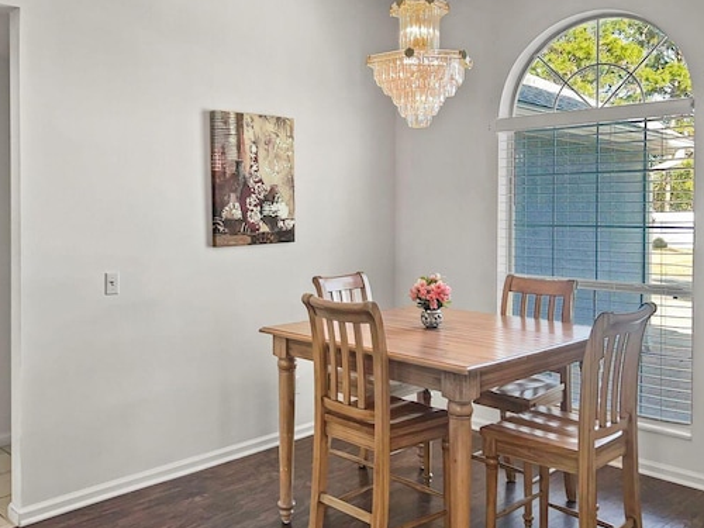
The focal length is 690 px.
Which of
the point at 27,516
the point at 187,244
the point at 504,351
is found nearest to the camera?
the point at 504,351

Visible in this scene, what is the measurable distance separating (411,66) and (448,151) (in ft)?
5.63

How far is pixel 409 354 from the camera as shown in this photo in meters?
2.57

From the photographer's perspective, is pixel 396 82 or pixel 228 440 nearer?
pixel 396 82

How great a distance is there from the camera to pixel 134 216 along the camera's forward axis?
11.2 ft

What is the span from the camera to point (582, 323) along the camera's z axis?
4081 millimetres

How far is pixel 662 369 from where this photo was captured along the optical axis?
12.2 ft

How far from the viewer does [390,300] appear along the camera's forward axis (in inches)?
192

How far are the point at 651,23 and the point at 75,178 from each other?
9.89 feet

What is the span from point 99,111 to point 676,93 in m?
2.92

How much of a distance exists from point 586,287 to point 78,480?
113 inches

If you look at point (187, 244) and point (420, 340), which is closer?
point (420, 340)

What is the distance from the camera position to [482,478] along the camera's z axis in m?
3.65

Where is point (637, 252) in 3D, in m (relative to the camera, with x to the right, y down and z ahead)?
(1.55, -0.06, 3.80)

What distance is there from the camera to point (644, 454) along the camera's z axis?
147 inches

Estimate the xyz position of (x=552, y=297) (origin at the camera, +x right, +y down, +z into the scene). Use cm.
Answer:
(99, 17, 346)

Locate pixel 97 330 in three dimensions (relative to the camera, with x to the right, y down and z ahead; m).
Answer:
(-1.22, 0.32, 3.32)

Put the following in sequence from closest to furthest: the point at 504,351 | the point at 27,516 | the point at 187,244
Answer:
the point at 504,351 < the point at 27,516 < the point at 187,244

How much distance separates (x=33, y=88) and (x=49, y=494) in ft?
6.02

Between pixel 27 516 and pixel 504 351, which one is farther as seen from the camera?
pixel 27 516

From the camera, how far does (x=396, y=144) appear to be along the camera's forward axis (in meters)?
4.84

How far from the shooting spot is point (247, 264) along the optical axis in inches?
155

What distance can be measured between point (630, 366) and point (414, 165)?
8.34 feet
